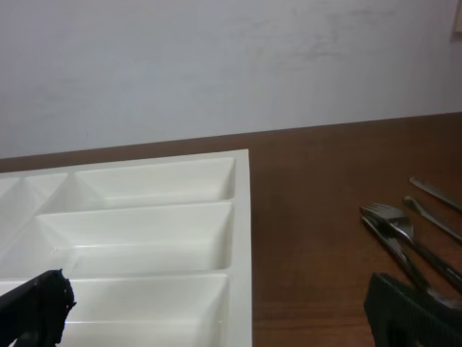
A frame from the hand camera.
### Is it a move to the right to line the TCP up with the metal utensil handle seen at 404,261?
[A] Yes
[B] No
[A]

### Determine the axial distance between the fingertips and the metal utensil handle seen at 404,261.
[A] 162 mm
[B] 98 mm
[A]

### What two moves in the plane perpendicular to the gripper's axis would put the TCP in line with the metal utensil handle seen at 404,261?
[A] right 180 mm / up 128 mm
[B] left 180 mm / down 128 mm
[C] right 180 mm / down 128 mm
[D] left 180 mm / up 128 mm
[C]

